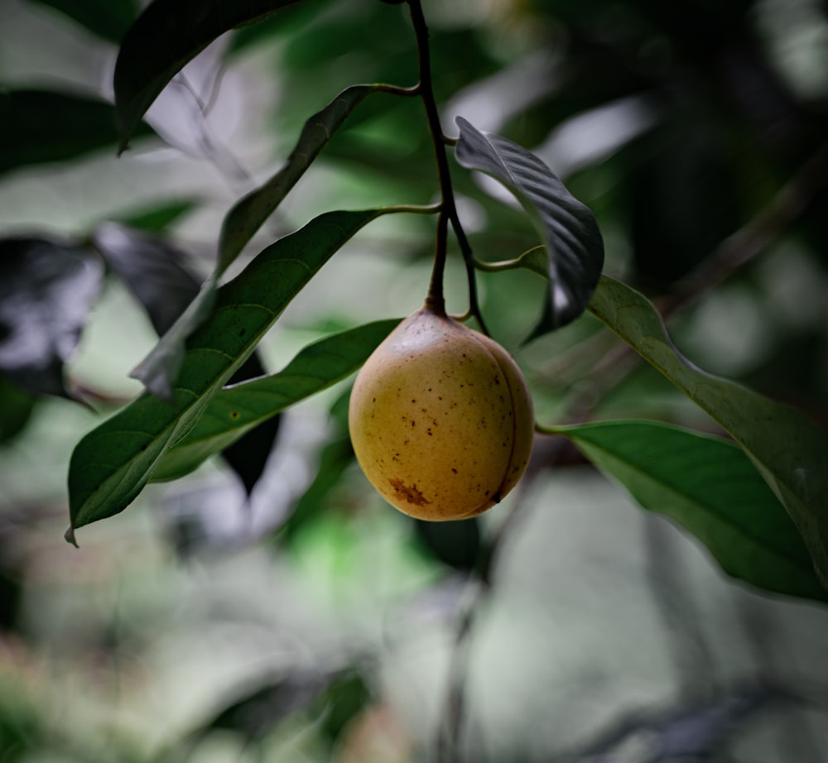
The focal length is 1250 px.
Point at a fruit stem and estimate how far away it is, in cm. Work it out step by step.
Pixel: (439, 267)
Opposite edges: (435, 313), (444, 208)
Apparent size = sqrt((444 - 435)^2 + (313 - 208)^2) = 105 px
Real size ≈ 3.2 cm
Depth = focal length * real size / apparent size = 1250 * 3.2 / 105 = 38.1 cm
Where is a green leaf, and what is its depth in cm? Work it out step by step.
Pixel: (201, 368)
Opposite edges: (67, 537), (370, 209)
Apparent size = sqrt((370 - 67)^2 + (537 - 209)^2) = 447 px
Real size ≈ 12.5 cm
Depth = focal length * real size / apparent size = 1250 * 12.5 / 447 = 35.0 cm
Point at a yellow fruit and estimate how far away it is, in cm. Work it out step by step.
Pixel: (441, 419)
Opposite edges: (420, 309), (459, 518)
Apparent size = sqrt((459 - 420)^2 + (518 - 309)^2) = 213 px
Real size ≈ 6.0 cm
Depth = focal length * real size / apparent size = 1250 * 6.0 / 213 = 35.2 cm
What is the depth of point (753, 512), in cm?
44.2
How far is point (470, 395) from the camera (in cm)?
34.7
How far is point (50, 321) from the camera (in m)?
0.476
